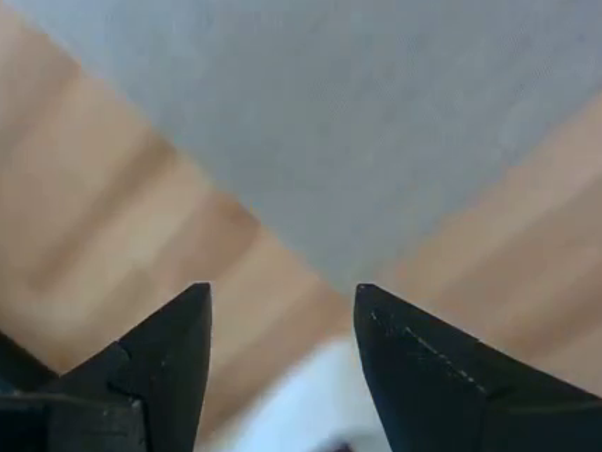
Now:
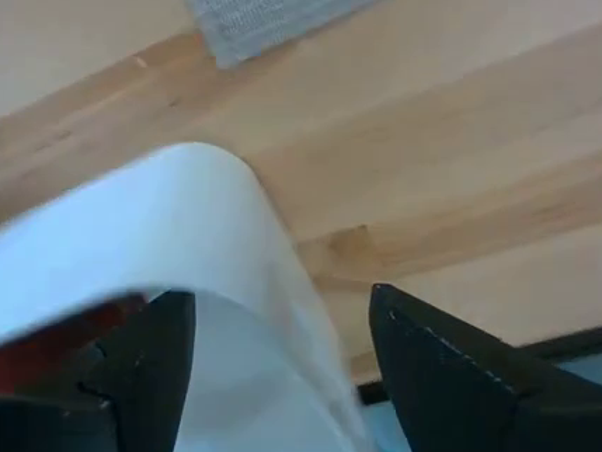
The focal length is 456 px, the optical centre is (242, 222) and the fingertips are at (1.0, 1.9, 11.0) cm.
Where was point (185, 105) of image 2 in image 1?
[329, 316]
